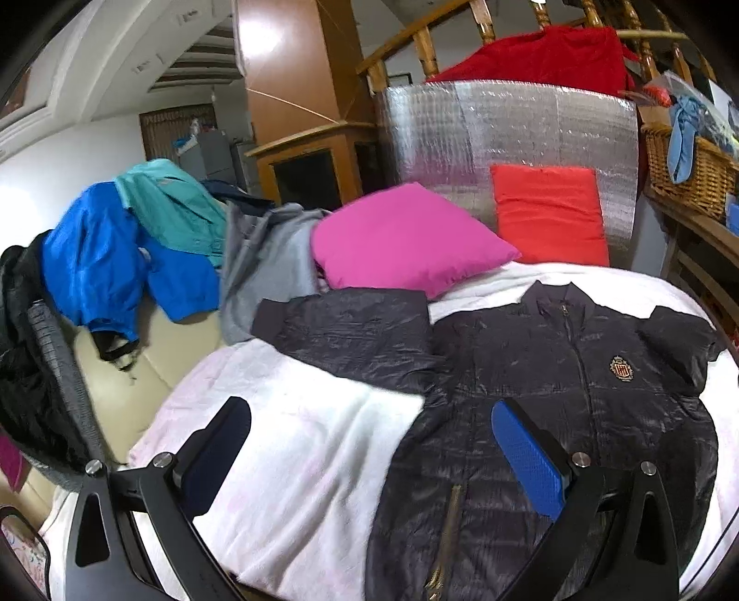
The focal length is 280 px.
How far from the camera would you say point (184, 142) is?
2825mm

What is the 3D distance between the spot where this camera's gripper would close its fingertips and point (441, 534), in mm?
202

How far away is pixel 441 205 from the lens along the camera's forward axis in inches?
24.12

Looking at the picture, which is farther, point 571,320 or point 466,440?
point 571,320

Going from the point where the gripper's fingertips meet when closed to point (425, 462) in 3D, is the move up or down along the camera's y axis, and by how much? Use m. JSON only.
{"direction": "down", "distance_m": 0.128}

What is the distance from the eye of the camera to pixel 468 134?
789 mm

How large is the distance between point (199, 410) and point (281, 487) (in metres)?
0.25

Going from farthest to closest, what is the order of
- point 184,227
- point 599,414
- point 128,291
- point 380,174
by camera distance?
1. point 380,174
2. point 184,227
3. point 128,291
4. point 599,414

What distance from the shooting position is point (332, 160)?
832 millimetres

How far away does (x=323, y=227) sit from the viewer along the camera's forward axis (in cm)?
64.0

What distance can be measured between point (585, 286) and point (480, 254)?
0.29 m

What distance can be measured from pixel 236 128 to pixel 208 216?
13.778 feet

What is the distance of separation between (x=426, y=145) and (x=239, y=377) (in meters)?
0.94

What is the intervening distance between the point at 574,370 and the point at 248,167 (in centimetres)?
439.3

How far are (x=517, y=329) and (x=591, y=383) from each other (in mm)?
165

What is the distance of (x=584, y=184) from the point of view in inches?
26.07

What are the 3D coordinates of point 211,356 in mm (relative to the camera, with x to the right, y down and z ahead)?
(-344, 91, 543)

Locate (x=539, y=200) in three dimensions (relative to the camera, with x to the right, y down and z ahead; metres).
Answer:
(0.547, -0.366, 0.731)

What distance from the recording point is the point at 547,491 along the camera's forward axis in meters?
0.06

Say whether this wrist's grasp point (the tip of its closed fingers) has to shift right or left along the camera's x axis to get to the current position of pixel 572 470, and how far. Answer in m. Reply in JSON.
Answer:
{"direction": "right", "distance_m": 0.059}

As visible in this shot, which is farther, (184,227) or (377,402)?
(184,227)

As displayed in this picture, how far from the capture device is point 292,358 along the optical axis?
0.51m

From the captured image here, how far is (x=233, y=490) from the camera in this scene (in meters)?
0.29

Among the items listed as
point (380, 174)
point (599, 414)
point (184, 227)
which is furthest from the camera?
point (380, 174)

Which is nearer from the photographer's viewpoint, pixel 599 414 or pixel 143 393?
pixel 599 414

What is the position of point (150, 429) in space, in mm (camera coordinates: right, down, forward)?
(-420, 220, 386)

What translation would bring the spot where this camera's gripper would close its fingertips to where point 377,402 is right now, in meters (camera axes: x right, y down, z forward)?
(0.011, 0.089, 0.253)
